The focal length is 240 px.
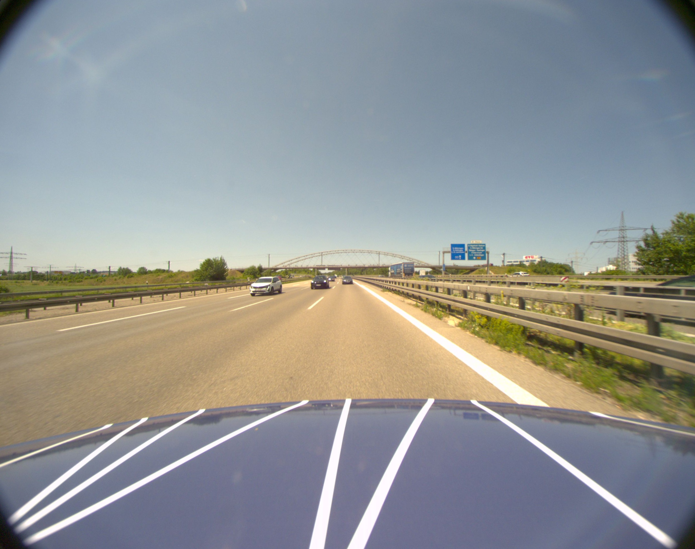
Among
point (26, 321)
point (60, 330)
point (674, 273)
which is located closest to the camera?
point (60, 330)

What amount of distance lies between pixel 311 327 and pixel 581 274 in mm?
52674

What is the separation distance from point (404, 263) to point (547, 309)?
47110mm

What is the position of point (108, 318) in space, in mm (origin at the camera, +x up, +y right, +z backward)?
(-1910, -11115, -11291)

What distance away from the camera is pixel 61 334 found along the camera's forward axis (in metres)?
8.05

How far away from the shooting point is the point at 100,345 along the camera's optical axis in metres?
6.56

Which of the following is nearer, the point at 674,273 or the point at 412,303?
the point at 412,303

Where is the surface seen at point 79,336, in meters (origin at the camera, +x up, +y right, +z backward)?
(-1.87, -8.61, -7.80)

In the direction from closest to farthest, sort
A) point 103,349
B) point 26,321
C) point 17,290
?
point 103,349 < point 26,321 < point 17,290

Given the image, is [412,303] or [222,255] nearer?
[412,303]

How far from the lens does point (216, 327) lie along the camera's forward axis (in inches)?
335

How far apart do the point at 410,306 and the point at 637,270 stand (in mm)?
40966

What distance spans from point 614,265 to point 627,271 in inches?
61.9

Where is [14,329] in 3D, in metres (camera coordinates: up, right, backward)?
(-1.99, -12.70, -9.28)

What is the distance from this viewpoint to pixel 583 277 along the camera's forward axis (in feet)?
120

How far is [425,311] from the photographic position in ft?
31.5

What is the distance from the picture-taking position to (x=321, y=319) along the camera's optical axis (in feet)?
30.4

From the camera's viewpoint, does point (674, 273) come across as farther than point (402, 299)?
Yes

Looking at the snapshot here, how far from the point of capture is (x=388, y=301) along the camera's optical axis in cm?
1472

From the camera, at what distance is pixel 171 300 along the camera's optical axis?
19.9 m

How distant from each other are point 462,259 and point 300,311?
6661cm

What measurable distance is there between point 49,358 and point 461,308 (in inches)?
413

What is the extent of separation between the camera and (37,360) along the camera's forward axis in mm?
5415
